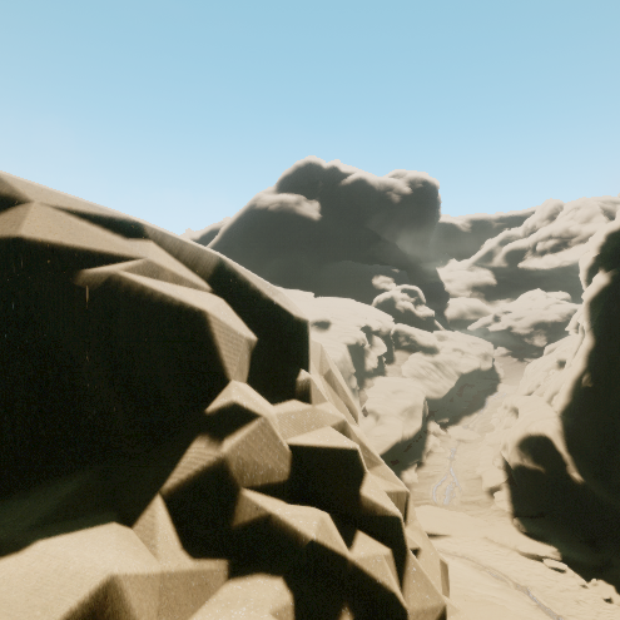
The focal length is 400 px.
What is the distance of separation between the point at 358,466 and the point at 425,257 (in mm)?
79392

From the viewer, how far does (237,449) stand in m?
2.44

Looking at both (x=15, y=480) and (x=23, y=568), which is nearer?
(x=23, y=568)

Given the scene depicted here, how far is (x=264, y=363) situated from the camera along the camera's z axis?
134 inches

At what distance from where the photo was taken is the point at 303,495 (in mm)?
2771

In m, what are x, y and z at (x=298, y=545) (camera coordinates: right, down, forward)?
(-0.06, 1.38, 2.27)

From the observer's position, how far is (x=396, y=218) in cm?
7759

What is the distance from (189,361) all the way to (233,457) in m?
0.73

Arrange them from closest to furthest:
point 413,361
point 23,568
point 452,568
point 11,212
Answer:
1. point 23,568
2. point 11,212
3. point 452,568
4. point 413,361

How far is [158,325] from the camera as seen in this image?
2685 millimetres

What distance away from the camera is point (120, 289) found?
8.46 feet

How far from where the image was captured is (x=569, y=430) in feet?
76.6

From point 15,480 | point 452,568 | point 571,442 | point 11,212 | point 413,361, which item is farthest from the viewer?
point 413,361

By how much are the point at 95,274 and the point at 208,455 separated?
1.29 m

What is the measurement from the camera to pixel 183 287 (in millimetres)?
3022

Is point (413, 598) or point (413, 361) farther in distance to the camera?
point (413, 361)

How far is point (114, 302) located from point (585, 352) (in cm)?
2568

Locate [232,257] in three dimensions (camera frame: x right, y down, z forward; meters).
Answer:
(-13.93, -9.27, 74.33)

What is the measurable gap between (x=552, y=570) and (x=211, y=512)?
23.2 meters

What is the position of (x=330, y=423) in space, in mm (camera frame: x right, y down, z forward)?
(172, 960, 3284)

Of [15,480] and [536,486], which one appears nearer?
[15,480]

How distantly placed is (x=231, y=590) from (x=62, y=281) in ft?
6.46

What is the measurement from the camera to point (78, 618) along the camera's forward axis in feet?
4.79
